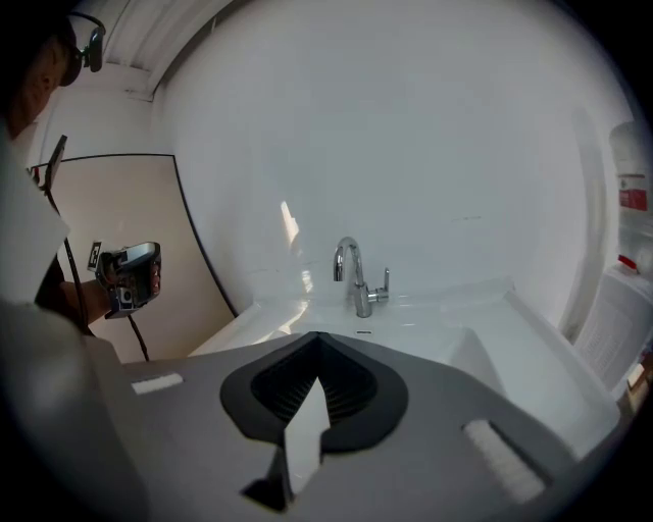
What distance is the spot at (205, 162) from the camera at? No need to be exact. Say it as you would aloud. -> fifty-eight centimetres
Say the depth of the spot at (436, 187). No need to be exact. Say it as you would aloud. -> thirty-six centimetres
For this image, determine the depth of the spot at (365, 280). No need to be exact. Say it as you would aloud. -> fifty-one centimetres
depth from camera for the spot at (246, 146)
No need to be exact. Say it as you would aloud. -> fifty centimetres
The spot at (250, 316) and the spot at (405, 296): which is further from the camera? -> the spot at (250, 316)
